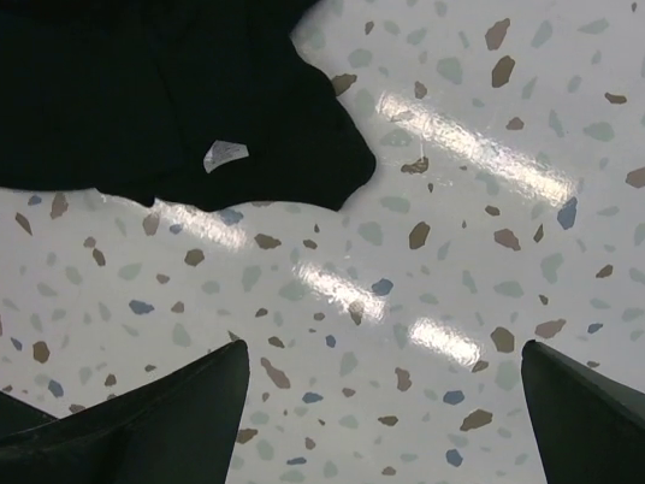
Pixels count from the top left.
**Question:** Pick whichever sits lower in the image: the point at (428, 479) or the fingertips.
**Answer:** the point at (428, 479)

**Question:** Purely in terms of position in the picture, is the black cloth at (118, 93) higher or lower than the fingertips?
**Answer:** higher

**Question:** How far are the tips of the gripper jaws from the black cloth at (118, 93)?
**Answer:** 299 mm

